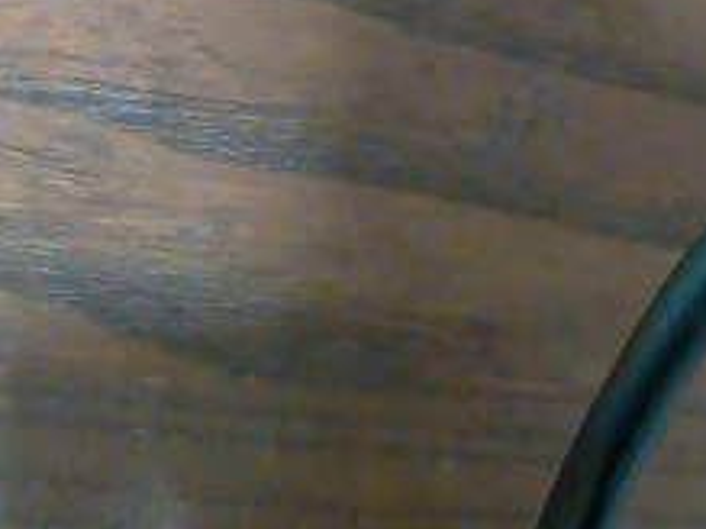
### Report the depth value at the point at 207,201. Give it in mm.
104 millimetres

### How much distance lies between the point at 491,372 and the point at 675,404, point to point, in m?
0.018 metres

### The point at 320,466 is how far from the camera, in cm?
10.1 centimetres

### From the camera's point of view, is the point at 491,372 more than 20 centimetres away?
No

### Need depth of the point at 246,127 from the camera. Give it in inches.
4.1 inches

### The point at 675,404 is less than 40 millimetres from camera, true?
No

